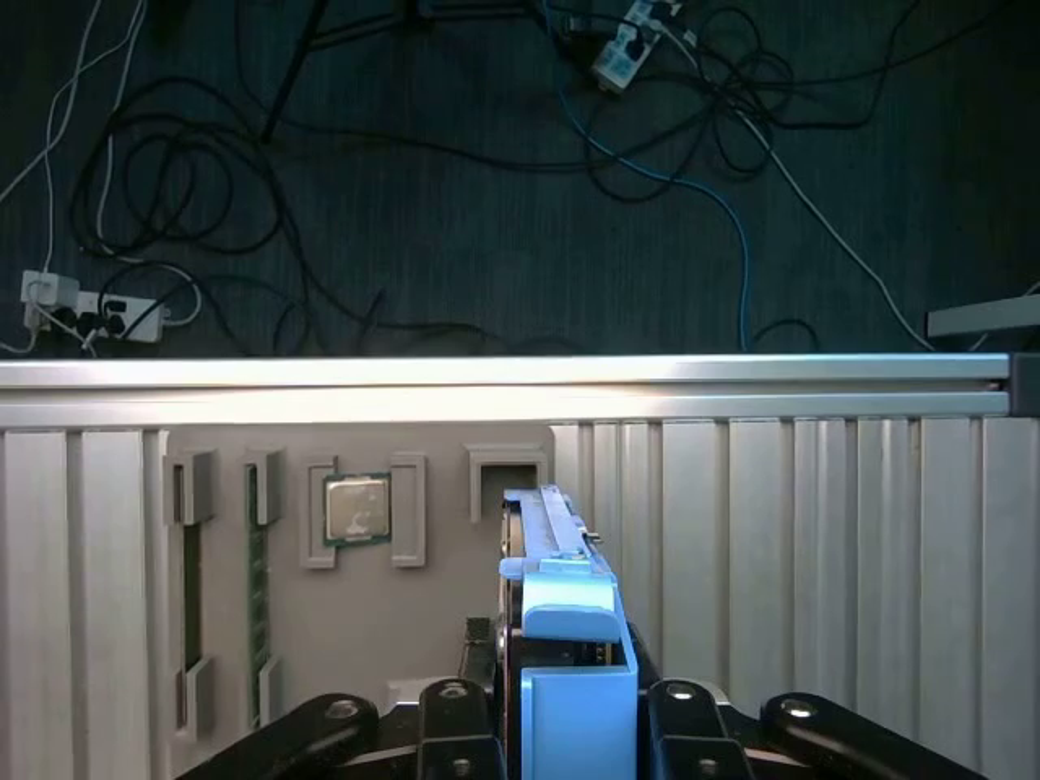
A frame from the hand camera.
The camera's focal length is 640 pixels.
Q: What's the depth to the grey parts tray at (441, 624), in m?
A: around 0.351 m
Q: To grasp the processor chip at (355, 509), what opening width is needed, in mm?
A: around 34 mm
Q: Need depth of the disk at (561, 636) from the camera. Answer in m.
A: around 0.117 m
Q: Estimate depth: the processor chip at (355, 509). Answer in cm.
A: around 34.0 cm
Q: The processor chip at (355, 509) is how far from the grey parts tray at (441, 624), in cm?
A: around 8.0 cm
